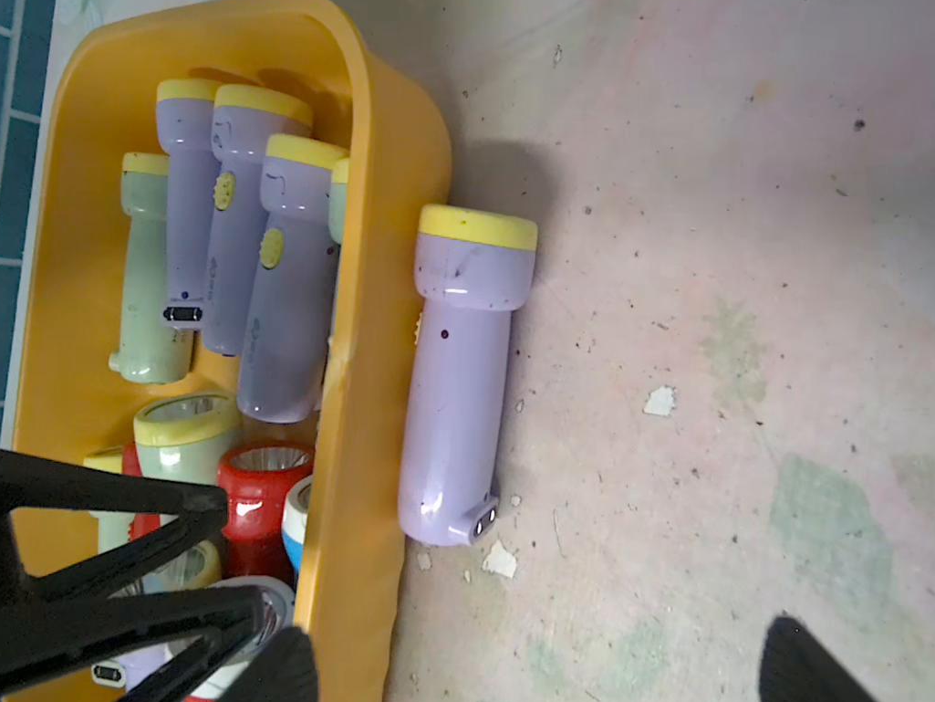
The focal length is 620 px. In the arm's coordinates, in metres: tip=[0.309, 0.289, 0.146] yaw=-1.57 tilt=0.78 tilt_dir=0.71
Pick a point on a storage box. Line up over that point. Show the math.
Storage box: pixel (367, 298)
Where the gripper would land: (741, 496)
Error right in the image ≈ -0.106 m
Error up in the image ≈ 0.061 m
Image right, in the arm's axes = (cos(yaw), sin(yaw)) = (cos(-1.57), sin(-1.57)) = (0.001, -1.000)
Image up, in the arm's axes = (-sin(yaw), cos(yaw)) = (1.000, 0.001)
Move = error right × image right + error up × image up = -0.106 × (0.001, -1.000) + 0.061 × (1.000, 0.001) = (0.061, 0.106) m
New position = tip + move = (0.309, 0.289) + (0.061, 0.106) = (0.370, 0.395) m
Distance to move = √(0.061² + 0.106²) = 0.122 m
Lined up before moving (within 0.02 m)? 0.122 ≥ 0.02, so no
